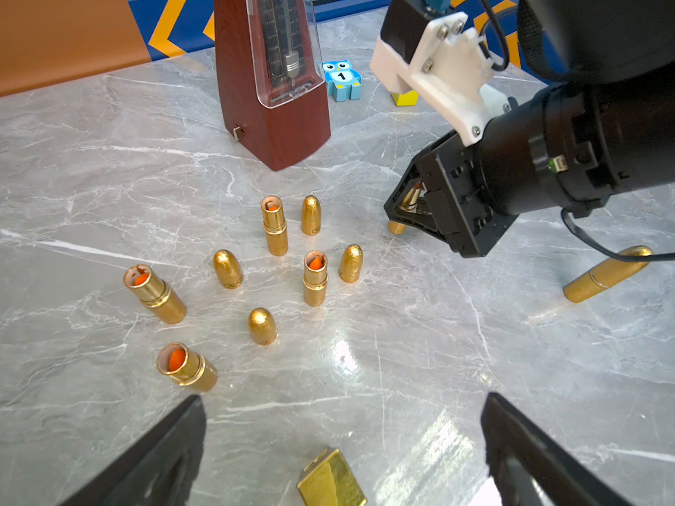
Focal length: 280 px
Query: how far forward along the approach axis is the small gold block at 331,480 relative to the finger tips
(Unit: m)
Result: 0.005 m
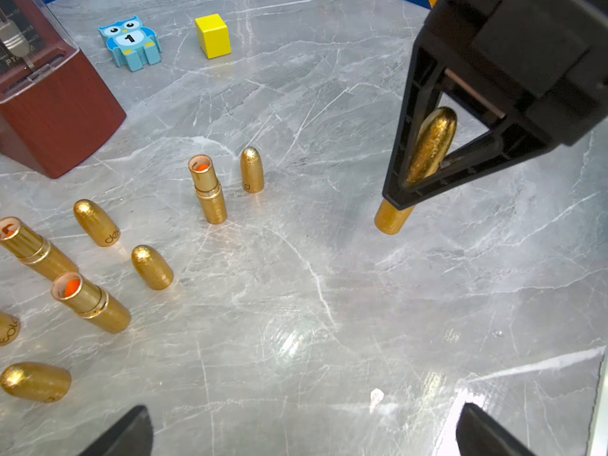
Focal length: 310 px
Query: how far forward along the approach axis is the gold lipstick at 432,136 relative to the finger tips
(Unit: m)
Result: 0.097 m
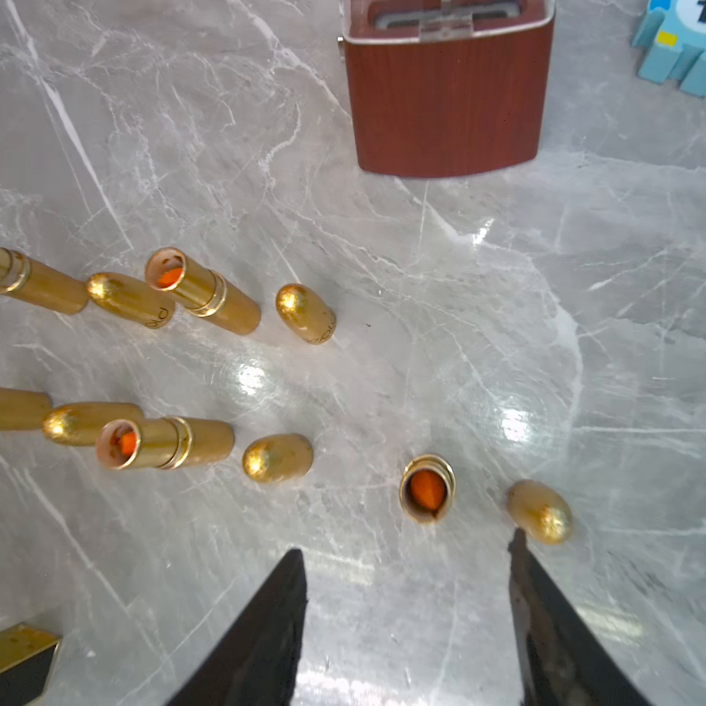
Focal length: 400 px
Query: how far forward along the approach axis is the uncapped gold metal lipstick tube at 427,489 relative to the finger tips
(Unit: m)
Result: 0.030 m
